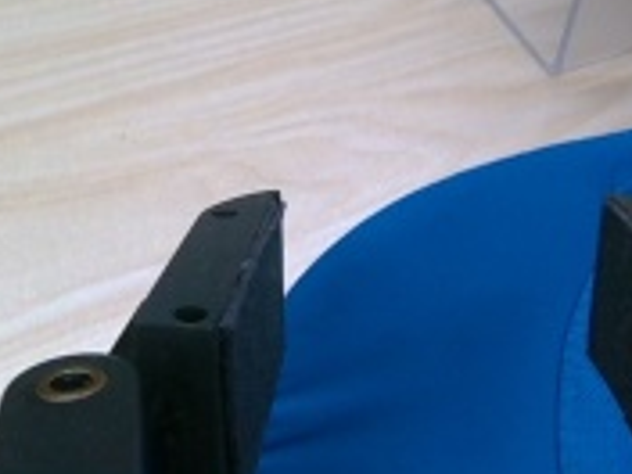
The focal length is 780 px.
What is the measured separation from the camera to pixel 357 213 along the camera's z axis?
0.676 ft

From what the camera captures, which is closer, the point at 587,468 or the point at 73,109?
the point at 587,468

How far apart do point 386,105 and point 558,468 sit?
0.12m

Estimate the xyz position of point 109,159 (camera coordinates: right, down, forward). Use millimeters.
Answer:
(-55, -21, 217)

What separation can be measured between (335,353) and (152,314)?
0.07m

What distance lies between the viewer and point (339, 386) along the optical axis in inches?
5.86

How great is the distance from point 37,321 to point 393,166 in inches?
3.88

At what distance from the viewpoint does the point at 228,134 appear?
0.22 m

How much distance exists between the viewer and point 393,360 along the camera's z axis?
15.2 cm

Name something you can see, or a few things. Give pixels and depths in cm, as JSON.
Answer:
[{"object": "blue brim", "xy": [421, 436], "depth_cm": 15.1}]

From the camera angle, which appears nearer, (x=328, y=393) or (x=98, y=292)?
(x=328, y=393)

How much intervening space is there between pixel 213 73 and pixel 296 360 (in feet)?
0.39

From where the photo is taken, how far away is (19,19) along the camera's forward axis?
0.822 feet

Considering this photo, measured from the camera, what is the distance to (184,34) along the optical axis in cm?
24.6

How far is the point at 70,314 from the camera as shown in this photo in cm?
18.9

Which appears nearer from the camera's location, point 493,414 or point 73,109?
point 493,414

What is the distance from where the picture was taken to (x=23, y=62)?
0.24 metres

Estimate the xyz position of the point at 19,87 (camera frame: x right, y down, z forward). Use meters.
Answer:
(-0.084, -0.043, 0.233)
